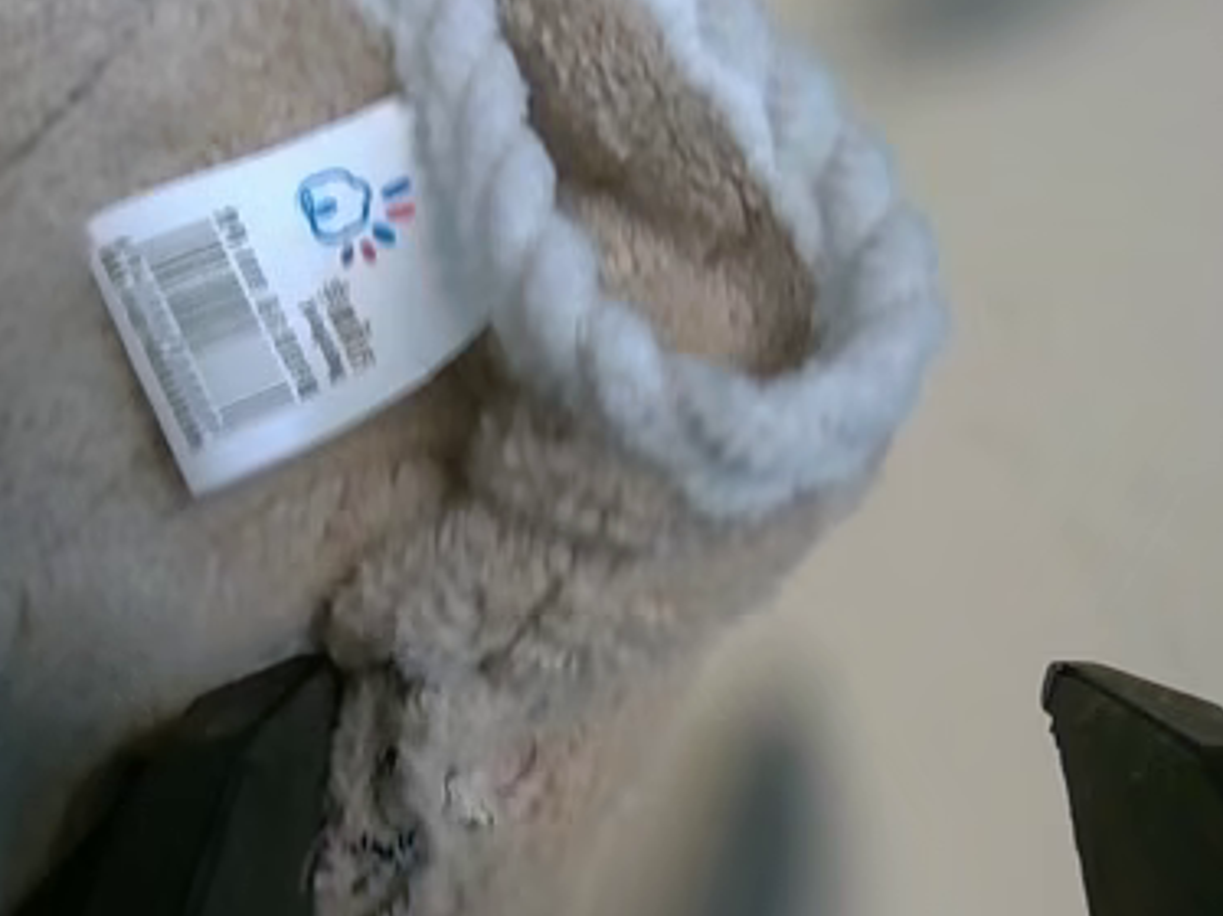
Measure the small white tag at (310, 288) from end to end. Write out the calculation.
Real size ~ 2.7 cm
Opposite edges: (132, 360), (427, 242)
Size in pixels = sqrt((427 - 132)**2 + (360 - 242)**2) = 318 px
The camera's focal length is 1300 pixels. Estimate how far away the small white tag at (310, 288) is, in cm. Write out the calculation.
Depth = focal length * real size / size in pixels = 1300 * 2.7 / 318 = 11.0 cm
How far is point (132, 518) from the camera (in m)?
0.109
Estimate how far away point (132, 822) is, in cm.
8.9
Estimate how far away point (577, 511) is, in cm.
10.8
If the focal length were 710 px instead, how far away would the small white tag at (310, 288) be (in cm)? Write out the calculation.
Depth = focal length * real size / size in pixels = 710 * 2.7 / 318 = 6.0 cm
